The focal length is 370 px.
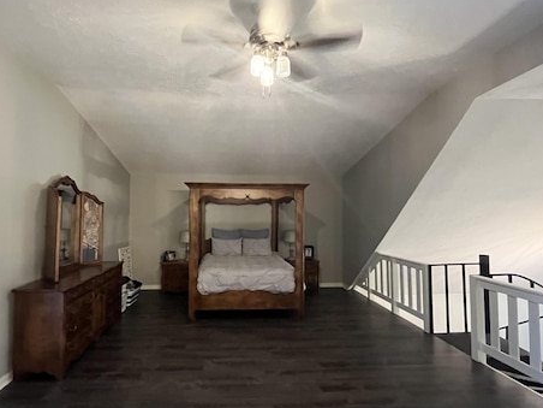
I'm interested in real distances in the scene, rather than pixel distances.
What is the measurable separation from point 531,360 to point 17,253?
14.4 feet

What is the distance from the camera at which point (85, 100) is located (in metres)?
4.09

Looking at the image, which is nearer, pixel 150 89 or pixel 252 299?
pixel 150 89

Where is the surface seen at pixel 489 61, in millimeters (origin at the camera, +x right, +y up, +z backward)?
(1786, 1169, -3230)

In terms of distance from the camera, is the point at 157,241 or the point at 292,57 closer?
the point at 292,57

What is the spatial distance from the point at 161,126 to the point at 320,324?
3324 millimetres

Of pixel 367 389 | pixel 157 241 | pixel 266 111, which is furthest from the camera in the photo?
pixel 157 241

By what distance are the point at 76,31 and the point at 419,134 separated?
11.9ft

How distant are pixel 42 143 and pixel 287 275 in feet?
10.9

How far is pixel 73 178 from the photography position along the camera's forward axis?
13.8ft

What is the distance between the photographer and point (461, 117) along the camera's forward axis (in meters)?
3.64

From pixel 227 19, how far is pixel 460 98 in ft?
7.71

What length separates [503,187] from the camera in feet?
15.6

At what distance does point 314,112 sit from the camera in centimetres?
460

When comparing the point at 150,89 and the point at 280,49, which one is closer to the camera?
the point at 280,49

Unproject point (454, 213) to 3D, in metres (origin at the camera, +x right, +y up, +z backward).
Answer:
(2.44, -0.13, -5.20)

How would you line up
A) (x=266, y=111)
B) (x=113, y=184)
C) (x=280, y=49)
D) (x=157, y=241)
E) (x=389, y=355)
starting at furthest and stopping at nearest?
(x=157, y=241) > (x=113, y=184) > (x=266, y=111) > (x=389, y=355) > (x=280, y=49)

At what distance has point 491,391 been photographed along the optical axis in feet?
9.98

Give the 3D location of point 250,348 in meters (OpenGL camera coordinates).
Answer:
(-0.23, -1.51, -3.87)

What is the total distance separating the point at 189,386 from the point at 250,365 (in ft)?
2.23

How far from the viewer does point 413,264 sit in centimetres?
499

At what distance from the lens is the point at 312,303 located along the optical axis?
19.4 feet

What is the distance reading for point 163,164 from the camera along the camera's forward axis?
6450 millimetres
